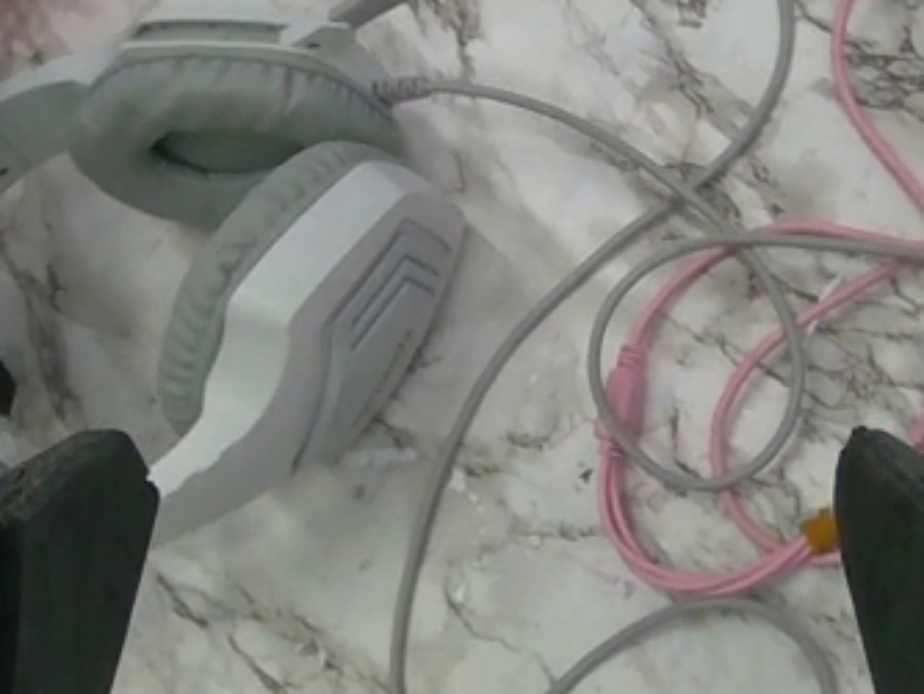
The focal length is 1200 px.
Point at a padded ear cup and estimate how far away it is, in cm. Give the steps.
Pixel: (311, 172)
Endpoints: (158, 389), (339, 145)
Span in pixels = sqrt((339 - 158)^2 + (389 - 145)^2) = 304 px
Real span ≈ 9.5 cm
Distance = focal length * real span / span in pixels = 1200 * 9.5 / 304 = 37.5 cm
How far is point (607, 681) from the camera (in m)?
0.375
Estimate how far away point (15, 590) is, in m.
0.112
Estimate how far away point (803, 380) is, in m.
0.375
